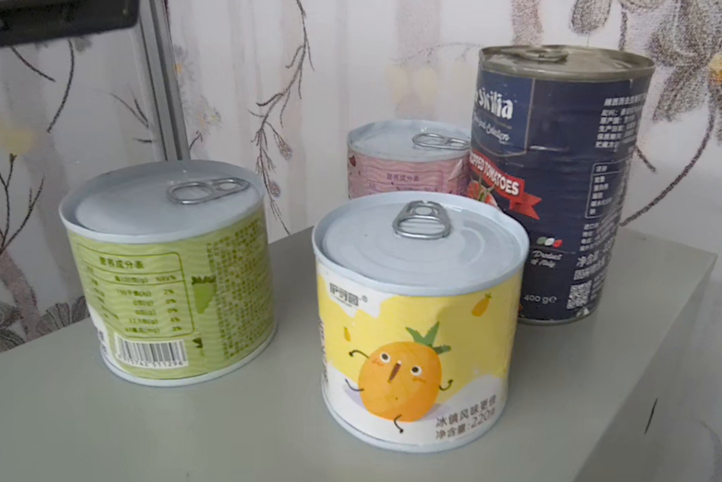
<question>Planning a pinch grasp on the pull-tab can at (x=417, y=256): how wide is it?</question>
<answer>roughly 2.6 inches</answer>
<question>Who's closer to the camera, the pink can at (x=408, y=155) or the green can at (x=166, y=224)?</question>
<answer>the green can</answer>
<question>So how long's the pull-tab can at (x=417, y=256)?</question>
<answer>roughly 3.8 inches</answer>
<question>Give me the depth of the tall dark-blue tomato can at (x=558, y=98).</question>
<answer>roughly 7.7 inches</answer>
